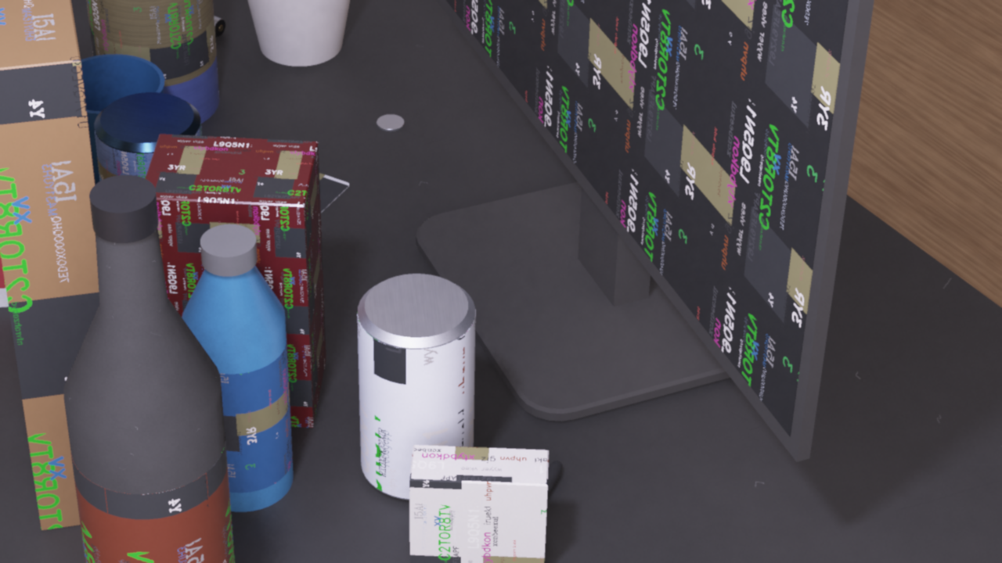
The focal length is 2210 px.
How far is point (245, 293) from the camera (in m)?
1.198
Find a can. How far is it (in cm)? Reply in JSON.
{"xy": [413, 374], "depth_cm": 122.3}
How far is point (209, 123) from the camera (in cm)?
159.6
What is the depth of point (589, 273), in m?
1.445
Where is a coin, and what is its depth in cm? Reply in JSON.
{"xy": [390, 123], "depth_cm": 159.7}
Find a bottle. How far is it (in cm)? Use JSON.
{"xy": [144, 404], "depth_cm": 104.3}
